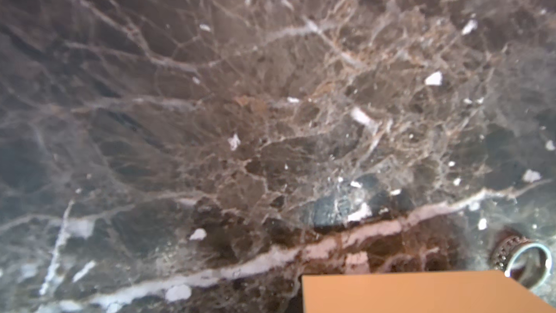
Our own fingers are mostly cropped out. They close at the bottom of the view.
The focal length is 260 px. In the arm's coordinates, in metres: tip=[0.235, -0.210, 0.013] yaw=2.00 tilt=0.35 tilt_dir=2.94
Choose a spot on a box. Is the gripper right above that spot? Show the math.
Box: at (422, 299)
Going straight down, the gripper lands at: (302, 304)
Gap right in the picture ≈ 0.034 m
Gap up in the picture ≈ 0.013 m
Picture right, in the arm's axes = (cos(yaw), sin(yaw)) = (cos(2.00), sin(2.00)) = (-0.416, 0.909)
Picture up, in the arm's axes = (-sin(yaw), cos(yaw)) = (-0.909, -0.416)
Move = gap right · picture right + gap up · picture up = 0.034 · (-0.416, 0.909) + 0.013 · (-0.909, -0.416) = (-0.026, 0.025) m
Goal = tip + move = (0.235, -0.210) + (-0.026, 0.025) = (0.209, -0.185) m
Length of the move = √((-0.026)² + 0.025²) = 0.036 m
Lined up (within 0.02 m)? 0.036 ≥ 0.02, so no
